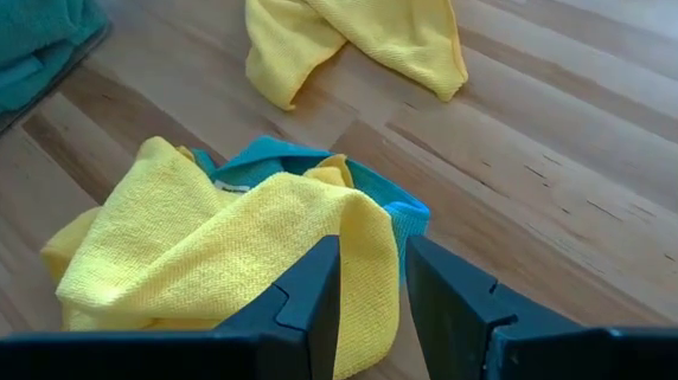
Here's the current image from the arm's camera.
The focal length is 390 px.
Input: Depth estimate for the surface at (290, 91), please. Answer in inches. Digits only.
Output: 10.9
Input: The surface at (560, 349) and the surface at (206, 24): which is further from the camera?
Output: surface at (206, 24)
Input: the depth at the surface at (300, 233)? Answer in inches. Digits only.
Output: 7.7
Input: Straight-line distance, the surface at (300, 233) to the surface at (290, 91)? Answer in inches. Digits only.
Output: 4.9
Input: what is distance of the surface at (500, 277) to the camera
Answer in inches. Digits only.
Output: 9.0
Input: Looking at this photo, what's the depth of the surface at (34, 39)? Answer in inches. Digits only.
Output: 12.7
